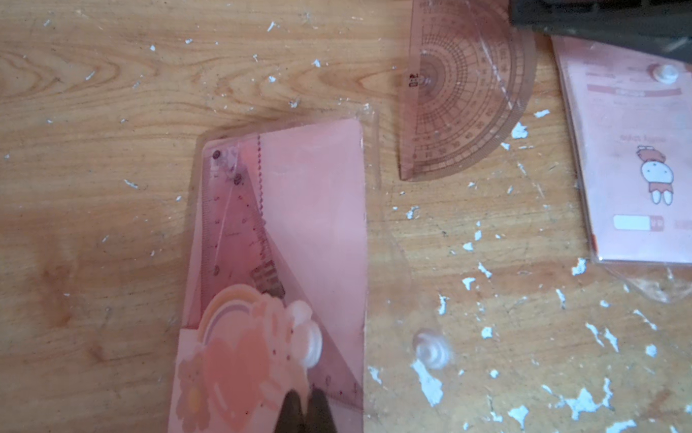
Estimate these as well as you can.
Q1. Please tell me the depth of point (505,150) as seen from the camera.
a. 12.5 in b. 8.0 in c. 5.1 in d. 3.3 in
A1. b.

Q2. Please report the distance between the lens and point (623,68).
a. 5.9 in b. 9.1 in c. 14.1 in
A2. b.

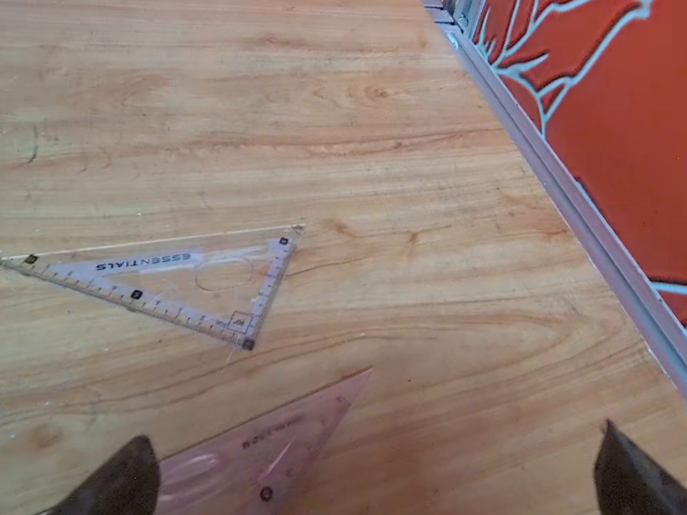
Q3. Please tell me the depth of the pink triangle at (250,479) as seen from the camera.
a. 6.7 in b. 26.0 in c. 13.2 in d. 3.4 in
A3. a.

Q4. Please report the distance between the lens and point (265,96).
a. 6.1 in b. 11.7 in
A4. b.

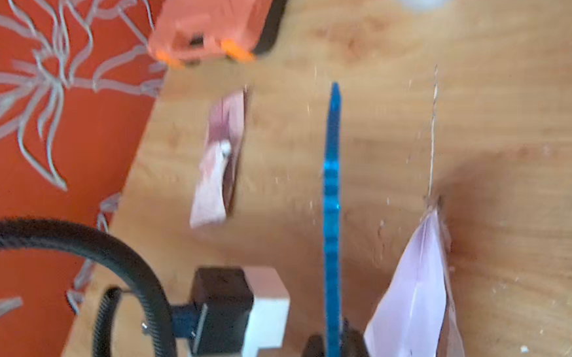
Q5. Please tell me the depth of point (214,238) as seen from the camera.
a. 21.9 in b. 11.0 in
A5. a.

Q6. Please report the distance between the lens and point (417,325).
a. 18.9 in b. 11.4 in c. 31.3 in d. 6.9 in
A6. b.

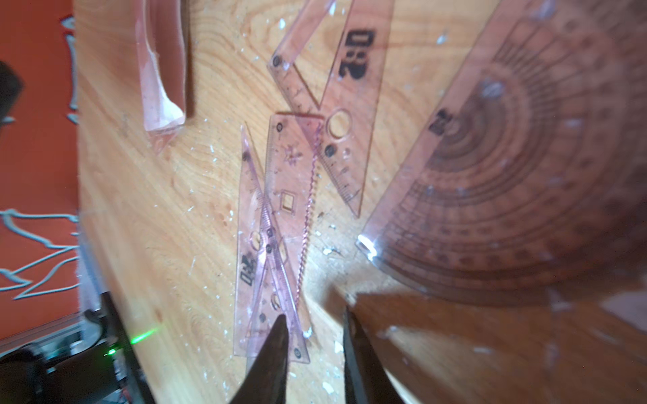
Q7. Please tell me the depth of the ruler at (294,167) as seen from the camera.
a. 6.5 in b. 4.2 in
A7. b.

Q8. Please report the distance between the lens and point (473,332).
a. 2.8 in b. 1.4 in c. 5.7 in d. 0.7 in
A8. a.

